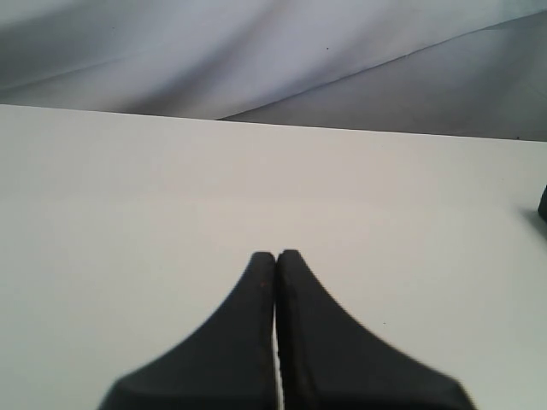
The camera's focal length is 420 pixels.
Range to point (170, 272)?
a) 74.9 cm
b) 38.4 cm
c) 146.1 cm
b)
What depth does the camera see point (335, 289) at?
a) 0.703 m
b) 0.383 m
b)
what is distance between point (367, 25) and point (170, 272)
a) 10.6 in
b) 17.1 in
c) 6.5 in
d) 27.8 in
d)
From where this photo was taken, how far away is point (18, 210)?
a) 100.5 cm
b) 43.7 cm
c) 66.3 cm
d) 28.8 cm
b)
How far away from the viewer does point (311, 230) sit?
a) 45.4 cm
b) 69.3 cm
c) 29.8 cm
a)
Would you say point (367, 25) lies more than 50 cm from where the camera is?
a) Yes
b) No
a)
